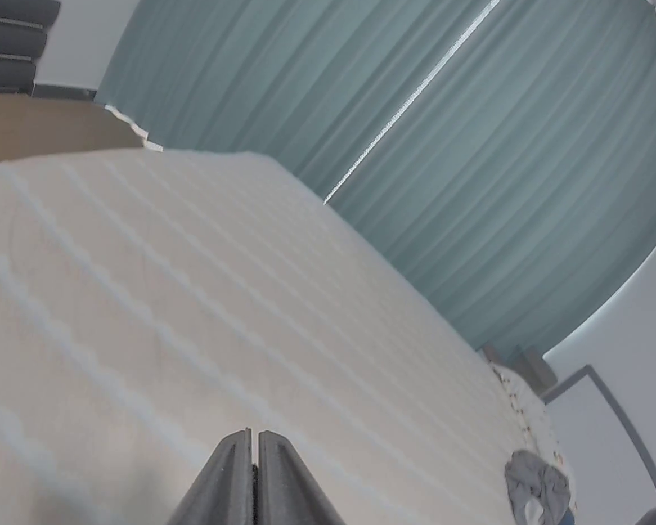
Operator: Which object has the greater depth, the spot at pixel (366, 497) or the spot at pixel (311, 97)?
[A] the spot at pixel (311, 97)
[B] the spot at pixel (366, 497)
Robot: A
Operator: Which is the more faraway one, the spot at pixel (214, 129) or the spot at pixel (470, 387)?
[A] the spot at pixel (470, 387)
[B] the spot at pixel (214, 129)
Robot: B
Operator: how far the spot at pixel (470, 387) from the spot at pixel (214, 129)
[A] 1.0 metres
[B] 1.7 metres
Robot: B
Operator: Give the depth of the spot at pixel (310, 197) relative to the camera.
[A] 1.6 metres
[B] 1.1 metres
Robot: B
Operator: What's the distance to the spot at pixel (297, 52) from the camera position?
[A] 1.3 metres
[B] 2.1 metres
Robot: A
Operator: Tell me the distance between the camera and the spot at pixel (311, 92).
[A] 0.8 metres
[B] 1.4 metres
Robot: B
